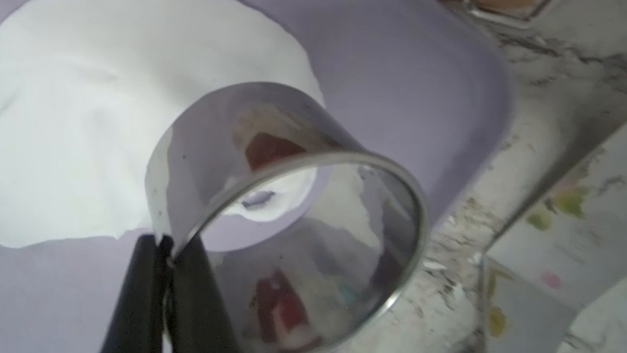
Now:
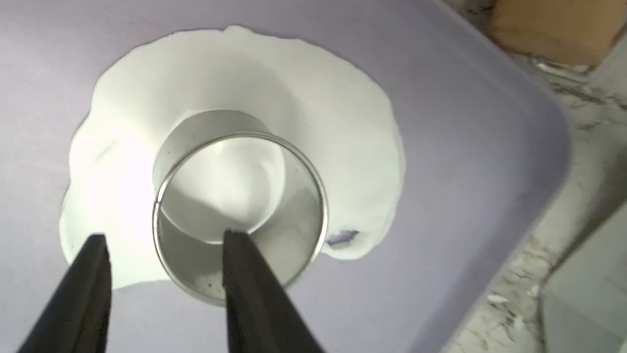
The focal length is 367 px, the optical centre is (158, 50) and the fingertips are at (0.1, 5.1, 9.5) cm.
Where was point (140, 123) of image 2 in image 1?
[39, 78]
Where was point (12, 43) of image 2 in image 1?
out of view
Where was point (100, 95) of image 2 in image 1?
out of view
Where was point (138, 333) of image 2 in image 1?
[50, 290]
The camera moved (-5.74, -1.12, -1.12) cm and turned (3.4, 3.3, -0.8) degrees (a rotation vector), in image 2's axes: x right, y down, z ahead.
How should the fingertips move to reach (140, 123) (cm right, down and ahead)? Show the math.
In image 1: (39, 78)
Lens distortion: small
Corrected for the turn = (39, 78) rotated by (-3.4, -3.3, 0.8) degrees = (14, 99)
Disparity in x = 14 - 140 = -126 px
Pixels from centre = 14 - 158 = -144 px
Depth = (focal length * move right - pixels from centre * move ahead) / disparity = (367 * (-5.74) - (-144) * (-1.12)) / (-126) = (-2106.58 - 161.28) / (-126) = -2267.86 / (-126) = 18.0 cm
Right of the camera ≈ -0.9 cm
Down from the camera ≈ 3.3 cm
From the fingertips = (right, down, depth) - fingertips = (-0.9, 3.3, 18.0) - (0.1, 5.1, 9.5) = (-1.0, -1.8, 8.5) cm
Would the fingertips close on that exact spot? no
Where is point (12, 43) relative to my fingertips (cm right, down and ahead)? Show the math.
In image 1: out of view, so can't triangulate
Depth ≈ 17.3 cm
Right of the camera = (x - centre x) * depth / focal length = (12 - 158) * 17.3 / 367 = -6.9 cm
Down from the camera = (y - centre y) * depth / focal length = (43 - 50) * 17.3 / 367 = -0.3 cm
From the fingertips = (right, down, depth) - fingertips = (-6.9, -0.3, 17.3) - (0.1, 5.1, 9.5) = (-7.0, -5.4, 7.8) cm
Would the fingertips close on that exact spot? no
